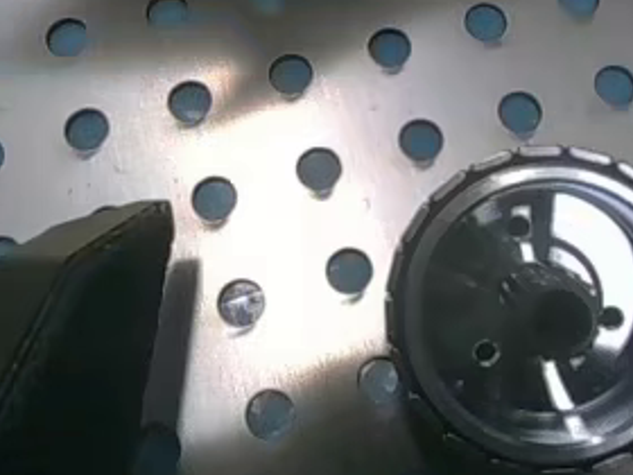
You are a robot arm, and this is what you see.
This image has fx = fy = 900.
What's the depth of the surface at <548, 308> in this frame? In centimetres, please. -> 10.5 cm
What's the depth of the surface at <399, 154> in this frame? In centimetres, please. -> 12.2 cm
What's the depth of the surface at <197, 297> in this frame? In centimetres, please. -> 11.8 cm
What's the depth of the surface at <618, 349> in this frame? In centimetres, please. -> 10.3 cm
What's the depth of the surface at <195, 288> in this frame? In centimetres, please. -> 11.9 cm
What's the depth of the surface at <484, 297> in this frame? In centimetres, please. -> 10.7 cm
